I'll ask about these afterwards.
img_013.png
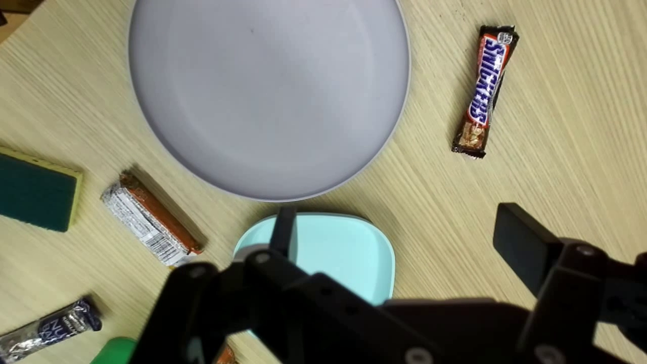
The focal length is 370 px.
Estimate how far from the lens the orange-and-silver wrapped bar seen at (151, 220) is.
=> About 39.2 cm
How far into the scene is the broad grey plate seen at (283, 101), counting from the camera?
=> About 37.3 cm
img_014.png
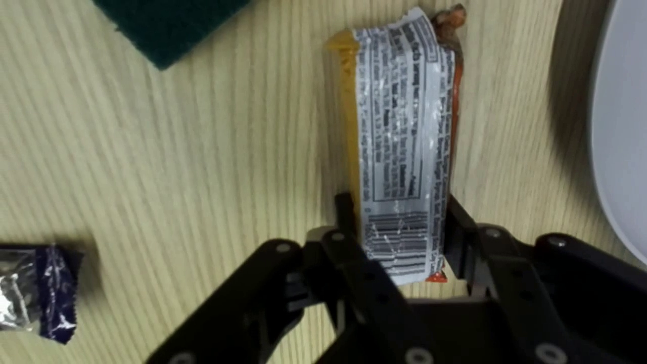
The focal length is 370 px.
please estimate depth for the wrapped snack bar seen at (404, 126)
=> About 13.0 cm
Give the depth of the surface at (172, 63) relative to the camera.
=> About 12.5 cm
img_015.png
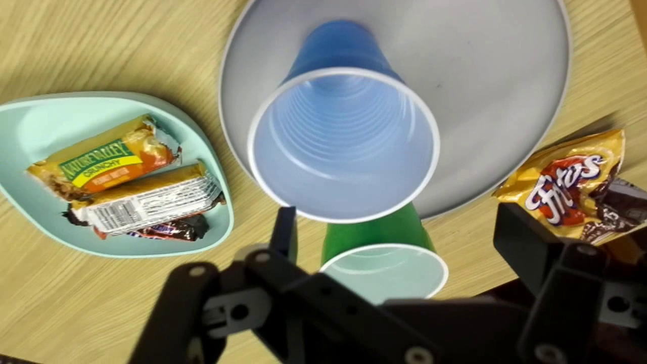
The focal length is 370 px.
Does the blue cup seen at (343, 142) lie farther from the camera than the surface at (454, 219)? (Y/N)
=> N
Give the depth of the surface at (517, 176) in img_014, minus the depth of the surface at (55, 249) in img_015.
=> -24.4 cm
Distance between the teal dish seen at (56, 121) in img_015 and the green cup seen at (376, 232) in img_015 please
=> About 26.9 cm
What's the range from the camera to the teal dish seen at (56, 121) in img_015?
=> About 29.7 cm
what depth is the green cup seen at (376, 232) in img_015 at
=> About 24.2 cm
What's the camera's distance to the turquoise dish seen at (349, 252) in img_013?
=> About 44.7 cm
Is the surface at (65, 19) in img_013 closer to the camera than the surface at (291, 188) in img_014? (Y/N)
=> N
